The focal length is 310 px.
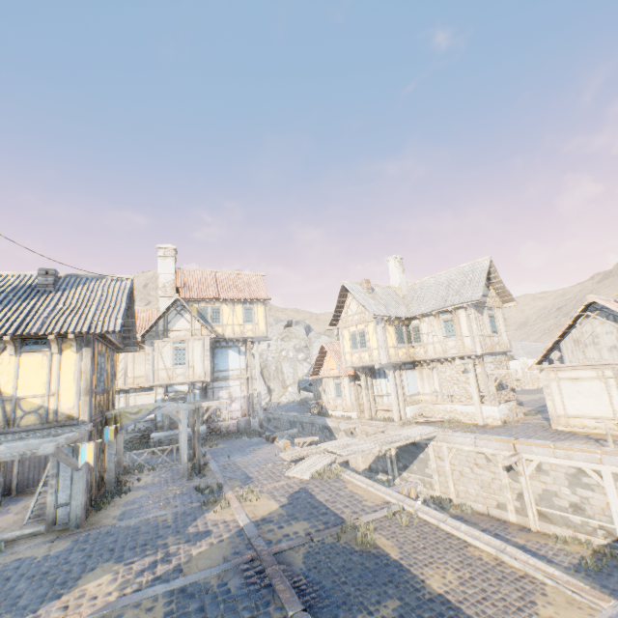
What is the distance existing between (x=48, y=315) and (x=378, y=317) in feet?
53.3

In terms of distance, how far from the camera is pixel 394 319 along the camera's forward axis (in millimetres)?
20531

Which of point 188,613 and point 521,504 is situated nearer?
point 188,613

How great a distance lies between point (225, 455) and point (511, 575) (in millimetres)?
13844

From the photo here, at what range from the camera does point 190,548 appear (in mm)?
7488

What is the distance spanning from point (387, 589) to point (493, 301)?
756 inches

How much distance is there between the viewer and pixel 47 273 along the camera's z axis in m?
12.0

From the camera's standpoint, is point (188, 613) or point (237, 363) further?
point (237, 363)

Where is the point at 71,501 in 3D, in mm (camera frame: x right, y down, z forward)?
(-7126, 5791, 9289)

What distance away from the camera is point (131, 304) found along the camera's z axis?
48.9ft

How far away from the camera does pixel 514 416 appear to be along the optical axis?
18359 mm

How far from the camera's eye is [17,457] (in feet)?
30.3

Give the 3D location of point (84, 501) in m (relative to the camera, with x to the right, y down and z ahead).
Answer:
(-7.00, 6.01, 9.64)

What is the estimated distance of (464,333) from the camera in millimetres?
18750

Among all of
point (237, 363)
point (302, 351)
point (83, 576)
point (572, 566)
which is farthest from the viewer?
point (302, 351)

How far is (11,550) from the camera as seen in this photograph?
8.23 metres

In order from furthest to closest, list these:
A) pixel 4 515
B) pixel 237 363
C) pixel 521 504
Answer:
pixel 237 363
pixel 521 504
pixel 4 515

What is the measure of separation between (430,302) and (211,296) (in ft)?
51.4

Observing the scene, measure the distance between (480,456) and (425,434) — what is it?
2.55 metres

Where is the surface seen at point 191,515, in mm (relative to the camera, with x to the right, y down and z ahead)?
(-3568, 6271, 9398)

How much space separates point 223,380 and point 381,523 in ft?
56.5

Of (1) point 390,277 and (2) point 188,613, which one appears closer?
(2) point 188,613

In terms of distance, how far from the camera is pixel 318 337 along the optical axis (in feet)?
199
